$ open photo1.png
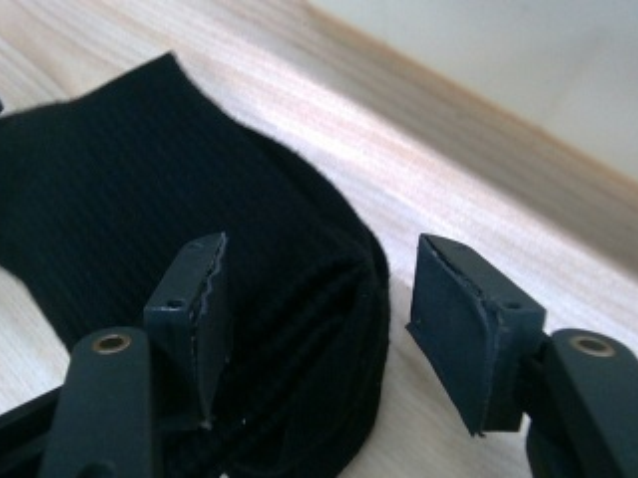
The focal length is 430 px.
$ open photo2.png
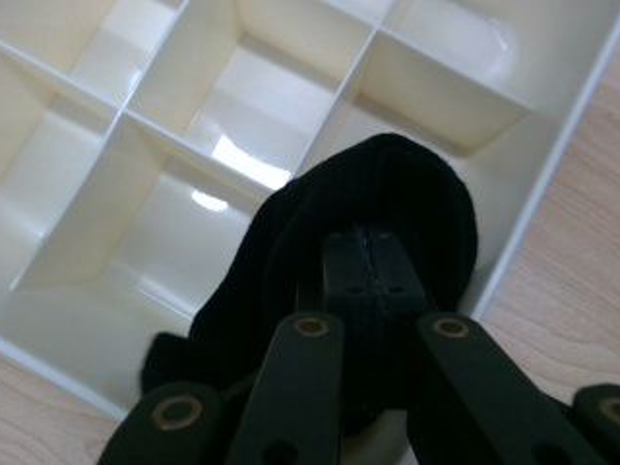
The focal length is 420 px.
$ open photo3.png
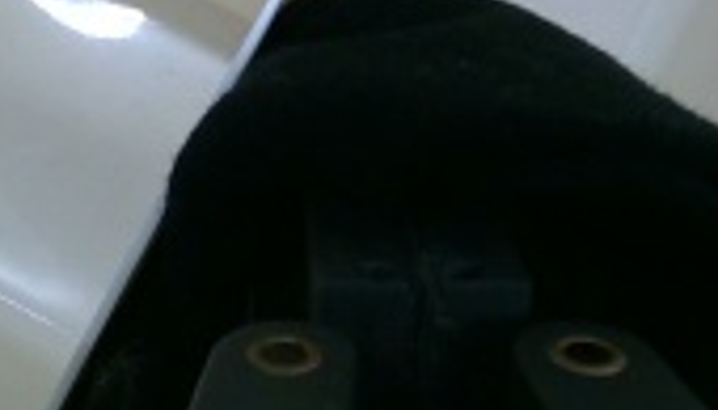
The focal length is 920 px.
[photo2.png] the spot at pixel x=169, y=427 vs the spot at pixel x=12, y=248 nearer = the spot at pixel x=169, y=427
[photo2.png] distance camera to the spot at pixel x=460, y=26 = 0.183 meters
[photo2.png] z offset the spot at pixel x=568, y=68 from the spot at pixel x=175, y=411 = 0.068 meters
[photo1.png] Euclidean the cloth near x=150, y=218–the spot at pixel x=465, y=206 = 0.093 meters
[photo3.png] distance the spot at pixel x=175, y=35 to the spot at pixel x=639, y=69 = 0.073 meters
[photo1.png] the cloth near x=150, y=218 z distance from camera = 0.112 meters
